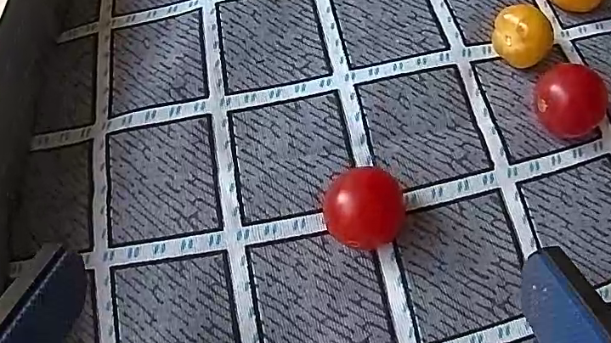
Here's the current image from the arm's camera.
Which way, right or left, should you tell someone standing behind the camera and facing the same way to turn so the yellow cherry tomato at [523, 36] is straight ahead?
right
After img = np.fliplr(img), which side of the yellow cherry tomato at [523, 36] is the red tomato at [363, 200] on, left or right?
right
